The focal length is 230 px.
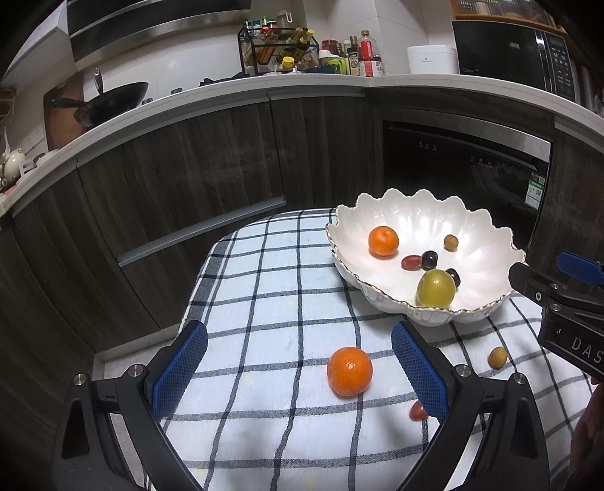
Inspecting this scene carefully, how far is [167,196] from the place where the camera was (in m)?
0.565

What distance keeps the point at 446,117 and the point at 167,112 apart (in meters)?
0.758

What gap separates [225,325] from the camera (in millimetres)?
266

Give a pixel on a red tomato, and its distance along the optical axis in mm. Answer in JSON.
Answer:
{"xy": [417, 411], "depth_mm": 146}

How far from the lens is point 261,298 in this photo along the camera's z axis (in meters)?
0.299

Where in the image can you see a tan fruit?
(497, 357)

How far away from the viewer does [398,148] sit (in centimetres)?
69.5

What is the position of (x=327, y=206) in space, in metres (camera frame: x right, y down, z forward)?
(0.102, -0.187, 0.832)

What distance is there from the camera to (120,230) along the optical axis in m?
0.533

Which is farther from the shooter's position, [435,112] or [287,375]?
[435,112]

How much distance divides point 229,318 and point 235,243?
0.181 meters

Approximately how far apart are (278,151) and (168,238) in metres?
0.424

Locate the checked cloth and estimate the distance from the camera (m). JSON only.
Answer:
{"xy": [272, 302], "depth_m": 0.293}

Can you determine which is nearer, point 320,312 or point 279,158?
point 320,312

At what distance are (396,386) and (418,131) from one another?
0.719 metres

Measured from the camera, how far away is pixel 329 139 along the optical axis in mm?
699

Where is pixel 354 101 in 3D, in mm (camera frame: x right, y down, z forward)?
(190, -539, 659)

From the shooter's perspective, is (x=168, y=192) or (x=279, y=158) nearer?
(x=168, y=192)

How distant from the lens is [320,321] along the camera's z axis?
0.855 ft

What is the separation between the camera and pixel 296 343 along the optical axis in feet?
0.784
